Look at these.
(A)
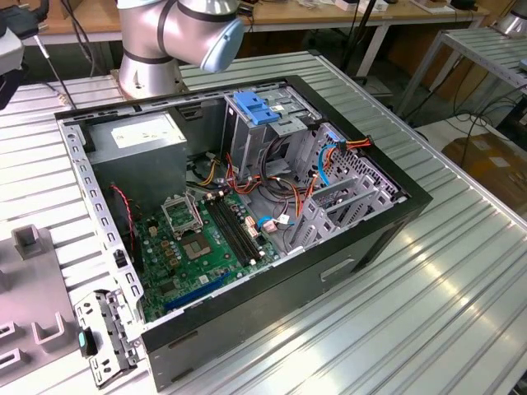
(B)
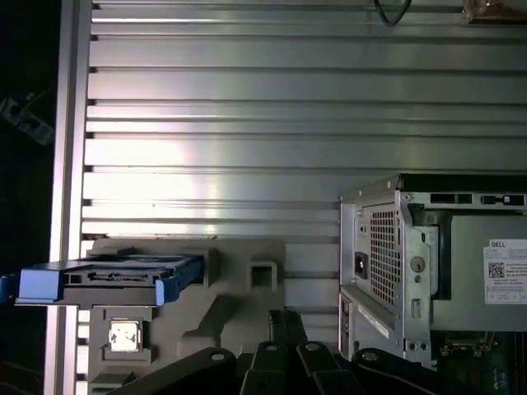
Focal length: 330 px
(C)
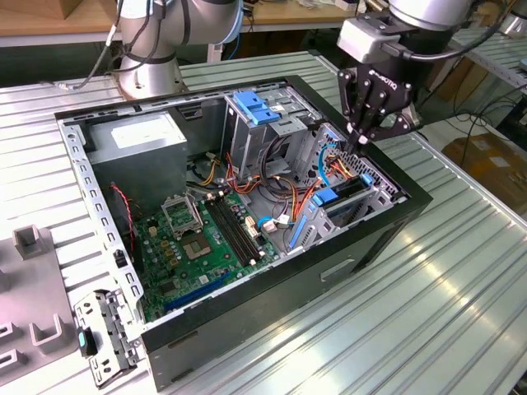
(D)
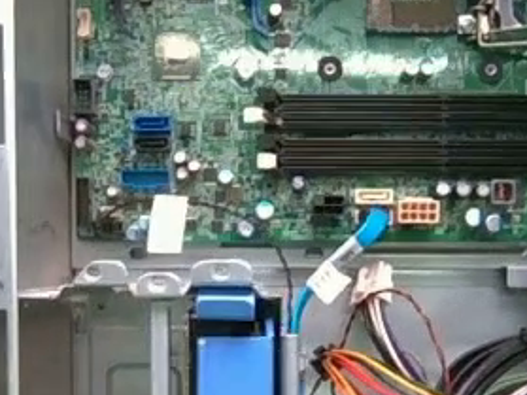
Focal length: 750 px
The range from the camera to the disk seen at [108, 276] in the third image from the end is 21.8 cm.
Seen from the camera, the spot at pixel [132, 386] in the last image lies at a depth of 36.1 cm.
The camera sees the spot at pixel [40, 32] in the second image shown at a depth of 124.4 cm.
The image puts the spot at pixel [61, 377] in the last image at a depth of 33.7 cm.
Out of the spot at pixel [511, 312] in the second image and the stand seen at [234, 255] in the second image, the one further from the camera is the stand seen at [234, 255] in the second image.
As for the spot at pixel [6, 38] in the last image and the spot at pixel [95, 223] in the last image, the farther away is the spot at pixel [95, 223] in the last image.
